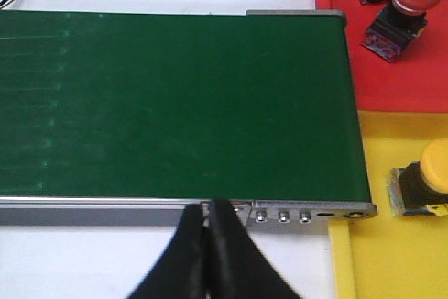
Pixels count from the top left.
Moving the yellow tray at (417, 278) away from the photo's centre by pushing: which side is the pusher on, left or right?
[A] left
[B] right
[A]
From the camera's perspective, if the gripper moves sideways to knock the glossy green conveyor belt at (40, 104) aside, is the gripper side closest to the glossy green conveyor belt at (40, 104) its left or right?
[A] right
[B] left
[B]
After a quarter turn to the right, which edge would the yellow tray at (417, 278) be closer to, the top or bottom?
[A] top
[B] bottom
[B]
